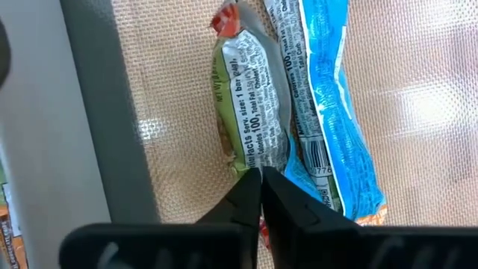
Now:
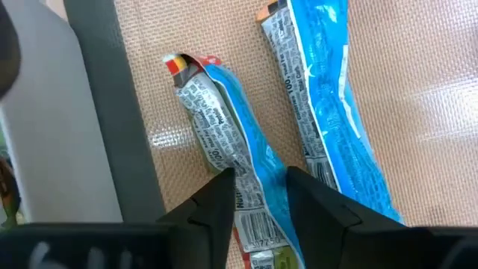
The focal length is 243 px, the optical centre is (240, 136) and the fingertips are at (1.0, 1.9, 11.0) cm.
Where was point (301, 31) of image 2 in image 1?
[305, 5]
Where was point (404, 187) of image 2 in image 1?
[386, 170]
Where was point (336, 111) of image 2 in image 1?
[332, 91]
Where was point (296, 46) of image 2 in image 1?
[299, 22]
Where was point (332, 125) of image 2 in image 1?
[328, 104]
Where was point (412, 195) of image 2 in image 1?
[392, 177]
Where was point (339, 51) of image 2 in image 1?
[339, 31]
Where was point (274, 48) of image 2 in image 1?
[275, 24]
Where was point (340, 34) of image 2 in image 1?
[341, 14]
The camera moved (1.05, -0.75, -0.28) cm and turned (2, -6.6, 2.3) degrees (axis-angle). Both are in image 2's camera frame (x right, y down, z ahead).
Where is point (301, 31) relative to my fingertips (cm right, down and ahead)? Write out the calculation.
Same point in image 1: (305, 5)
Lens distortion: small
Corrected for the turn = (305, 5) rotated by (-2, 6.6, -2.3) degrees = (329, 8)
Parallax in x = 329 - 301 = 28 px
Pixels from centre = 329 - 240 = 89 px
Depth = (focal length * move right - pixels from centre * move ahead) / parallax = (243 * 1.05 - 89 * (-0.28)) / 28 = (255.15 - (-24.92)) / 28 = 280.07 / 28 = 10.0 cm
Right of the camera = (x - centre x) * depth / focal length = (301 - 240) * 10.0 / 243 = 2.5 cm
Down from the camera = (y - centre y) * depth / focal length = (31 - 136) * 10.0 / 243 = -4.3 cm
From the fingertips = (right, down, depth) - fingertips = (2.5, -4.3, 10.0) - (1.0, 1.9, 11.0) = (1.5, -6.2, -1.0) cm
Between the fingers? no
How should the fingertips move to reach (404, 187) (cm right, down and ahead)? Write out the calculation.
Same point in image 1: (386, 170)
Lens distortion: small
Corrected for the turn = (386, 170) rotated by (-2, 6.6, -2.3) degrees = (430, 175)
Parallax in x = 430 - 404 = 26 px
Pixels from centre = 430 - 240 = 190 px
Depth = (focal length * move right - pixels from centre * move ahead) / parallax = (243 * 1.05 - 190 * (-0.28)) / 26 = (255.15 - (-53.2)) / 26 = 308.35 / 26 = 11.9 cm
Right of the camera = (x - centre x) * depth / focal length = (404 - 240) * 11.9 / 243 = 8.0 cm
Down from the camera = (y - centre y) * depth / focal length = (187 - 136) * 11.9 / 243 = 2.5 cm
From the fingertips = (right, down, depth) - fingertips = (8.0, 2.5, 11.9) - (1.0, 1.9, 11.0) = (7.0, 0.6, 0.9) cm
Between the fingers? no
